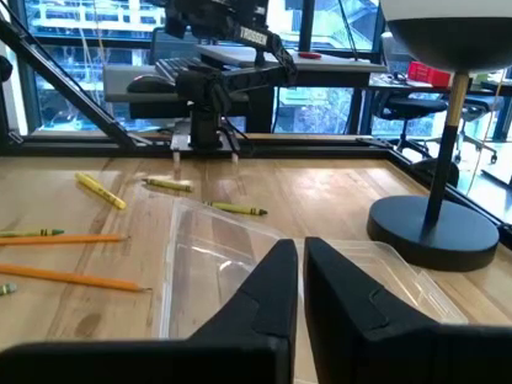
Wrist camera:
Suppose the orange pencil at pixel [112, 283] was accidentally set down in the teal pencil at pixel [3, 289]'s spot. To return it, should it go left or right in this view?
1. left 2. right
2

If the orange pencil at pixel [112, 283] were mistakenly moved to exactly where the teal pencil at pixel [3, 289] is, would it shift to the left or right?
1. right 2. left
2

